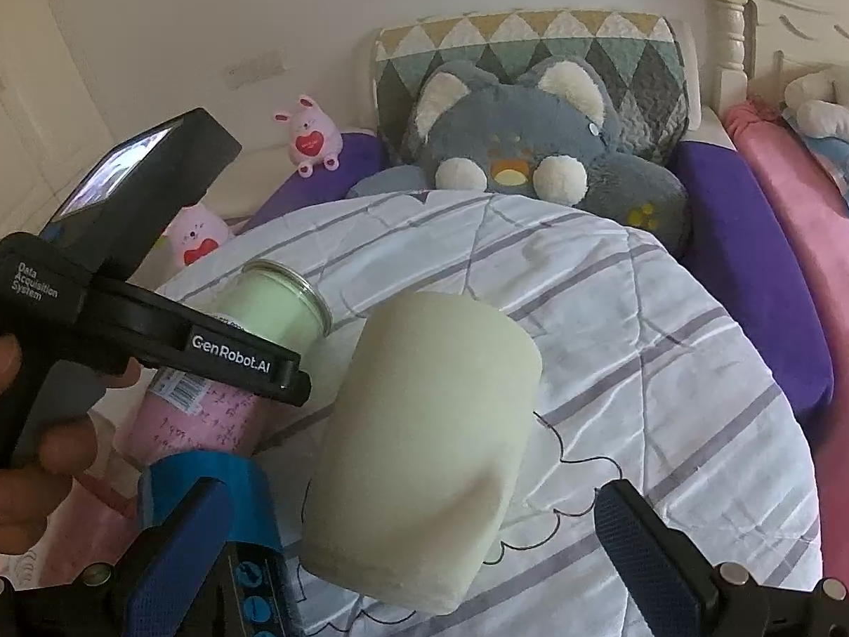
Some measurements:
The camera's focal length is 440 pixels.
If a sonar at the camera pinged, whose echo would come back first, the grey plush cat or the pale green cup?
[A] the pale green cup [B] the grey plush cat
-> A
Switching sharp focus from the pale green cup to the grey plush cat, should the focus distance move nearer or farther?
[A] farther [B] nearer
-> A
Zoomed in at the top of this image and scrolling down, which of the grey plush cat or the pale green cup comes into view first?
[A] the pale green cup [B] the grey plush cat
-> B
